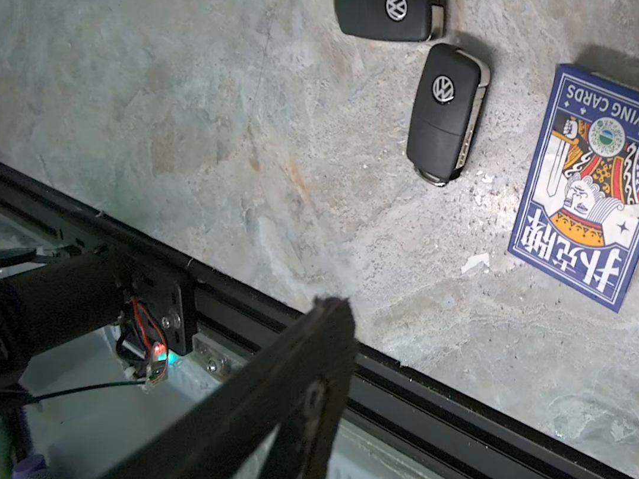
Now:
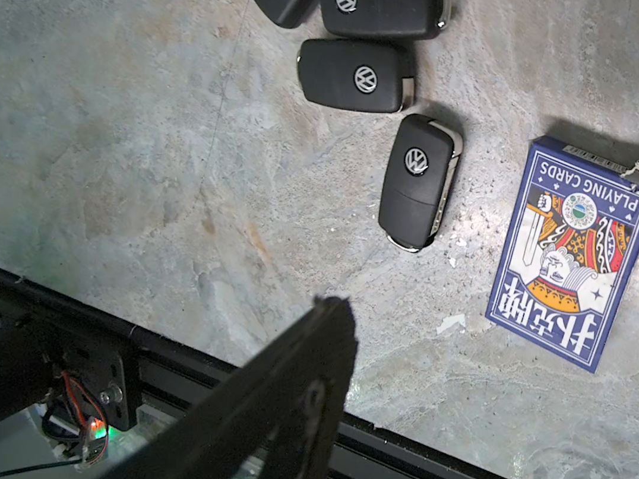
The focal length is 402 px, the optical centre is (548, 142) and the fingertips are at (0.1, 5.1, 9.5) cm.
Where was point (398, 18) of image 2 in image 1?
out of view
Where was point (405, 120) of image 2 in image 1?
[433, 49]
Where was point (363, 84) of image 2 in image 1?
[393, 11]
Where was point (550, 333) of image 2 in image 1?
[573, 269]
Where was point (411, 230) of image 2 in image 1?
[437, 161]
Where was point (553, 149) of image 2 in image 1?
[581, 72]
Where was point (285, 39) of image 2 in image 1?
out of view
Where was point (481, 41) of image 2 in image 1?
out of view
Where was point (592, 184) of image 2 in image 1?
[621, 107]
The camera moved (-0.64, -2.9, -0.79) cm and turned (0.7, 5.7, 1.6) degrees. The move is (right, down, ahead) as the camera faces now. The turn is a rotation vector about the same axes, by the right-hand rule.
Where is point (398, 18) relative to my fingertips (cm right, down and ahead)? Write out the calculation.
Match in image 1: out of view, so can't triangulate
Estimated depth: about 19.8 cm
Right of the camera: about -7.4 cm
Down from the camera: about -5.7 cm
Offset = (right, down, depth) - fingertips = (-7.4, -5.7, 19.8) - (0.1, 5.1, 9.5) = (-7.5, -10.8, 10.3) cm
Would the fingertips close on that exact spot? no
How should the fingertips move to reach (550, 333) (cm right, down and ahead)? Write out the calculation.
Match in image 1: (573, 269)
Lens distortion: small
With the camera's turn undone = (573, 269) rotated by (-0.7, -5.7, -1.6) degrees = (537, 274)
Parallax in y = 274 - 333 = -59 px
Pixels from centre = 274 - 142 = 132 px
Depth = (focal length * move down - pixels from centre * move ahead) / parallax = (402 * (-2.9) - 132 * (-0.79)) / (-59) = (-1165.8 - (-104.28)) / (-59) = -1061.52 / (-59) = 18.0 cm
Right of the camera: about 0.1 cm
Down from the camera: about 8.0 cm
Offset = (right, down, depth) - fingertips = (0.1, 8.0, 18.0) - (0.1, 5.1, 9.5) = (0.0, 2.9, 8.5) cm
Would the fingertips close on that exact spot? no
